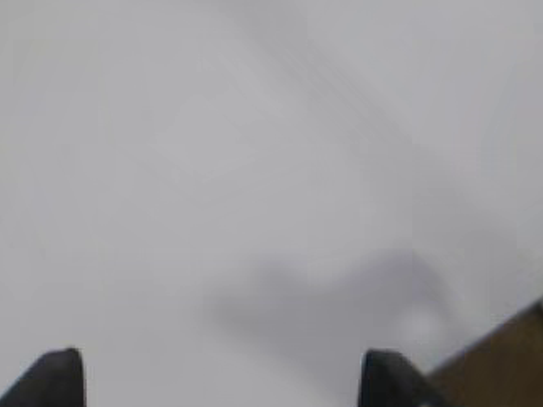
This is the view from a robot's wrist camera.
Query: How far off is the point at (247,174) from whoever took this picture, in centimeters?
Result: It's roughly 45.8 centimeters from the lens.
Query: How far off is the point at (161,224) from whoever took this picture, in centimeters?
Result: It's roughly 43.5 centimeters from the lens.
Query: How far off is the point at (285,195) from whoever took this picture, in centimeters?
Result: It's roughly 45.4 centimeters from the lens.
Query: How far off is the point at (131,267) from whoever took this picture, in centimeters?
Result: It's roughly 42.0 centimeters from the lens.
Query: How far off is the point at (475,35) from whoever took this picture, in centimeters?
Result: It's roughly 53.4 centimeters from the lens.
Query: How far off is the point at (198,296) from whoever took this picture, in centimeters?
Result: It's roughly 41.6 centimeters from the lens.
